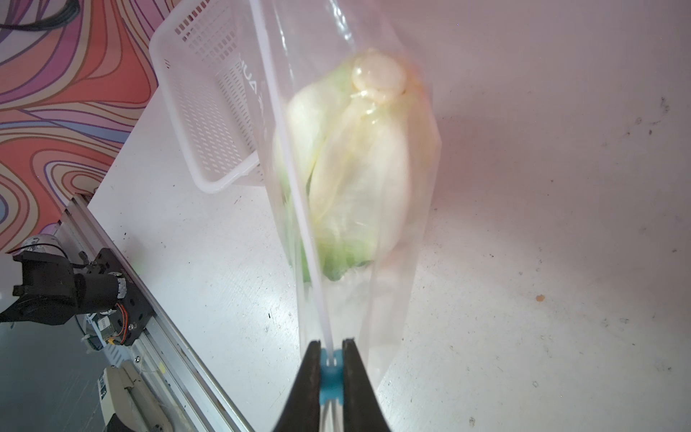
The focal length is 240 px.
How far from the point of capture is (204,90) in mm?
446

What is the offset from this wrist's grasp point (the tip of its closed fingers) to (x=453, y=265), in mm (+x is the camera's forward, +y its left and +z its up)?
(186, -142, -5)

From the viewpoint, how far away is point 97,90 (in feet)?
1.774

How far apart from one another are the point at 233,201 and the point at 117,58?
18.02 inches

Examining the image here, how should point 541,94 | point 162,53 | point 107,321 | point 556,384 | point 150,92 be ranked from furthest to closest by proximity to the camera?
point 150,92 → point 107,321 → point 162,53 → point 541,94 → point 556,384

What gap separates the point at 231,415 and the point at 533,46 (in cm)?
60.3

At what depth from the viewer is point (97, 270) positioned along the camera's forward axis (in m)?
0.467

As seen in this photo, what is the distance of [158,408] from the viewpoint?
1.198 ft

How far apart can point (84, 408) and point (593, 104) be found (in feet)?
2.813

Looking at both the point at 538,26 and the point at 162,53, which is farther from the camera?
the point at 162,53

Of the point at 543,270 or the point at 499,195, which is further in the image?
the point at 499,195

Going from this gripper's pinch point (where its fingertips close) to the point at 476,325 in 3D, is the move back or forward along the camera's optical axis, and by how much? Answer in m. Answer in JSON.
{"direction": "forward", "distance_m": 0.166}

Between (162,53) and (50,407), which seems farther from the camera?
(50,407)

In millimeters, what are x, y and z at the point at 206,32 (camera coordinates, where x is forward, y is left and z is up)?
(438, 227, 310)

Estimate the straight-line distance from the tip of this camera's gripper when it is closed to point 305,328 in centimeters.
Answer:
24.8

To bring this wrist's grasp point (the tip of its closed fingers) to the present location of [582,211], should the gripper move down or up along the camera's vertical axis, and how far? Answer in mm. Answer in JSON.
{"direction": "up", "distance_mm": 54}

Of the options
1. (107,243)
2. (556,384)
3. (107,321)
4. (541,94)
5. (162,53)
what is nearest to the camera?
(556,384)

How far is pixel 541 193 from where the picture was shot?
10.48 inches

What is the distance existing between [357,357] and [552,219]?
0.958 ft

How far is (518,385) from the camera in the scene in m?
0.238

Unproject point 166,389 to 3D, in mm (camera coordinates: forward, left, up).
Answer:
(375, 255, -254)

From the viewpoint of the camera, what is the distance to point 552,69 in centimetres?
29.1

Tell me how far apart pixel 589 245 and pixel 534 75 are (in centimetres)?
19.7

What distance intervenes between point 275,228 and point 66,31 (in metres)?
0.566

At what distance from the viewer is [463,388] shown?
252 millimetres

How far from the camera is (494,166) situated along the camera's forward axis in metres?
0.289

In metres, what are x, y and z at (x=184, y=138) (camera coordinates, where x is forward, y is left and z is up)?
(0.328, 0.199, 0.097)
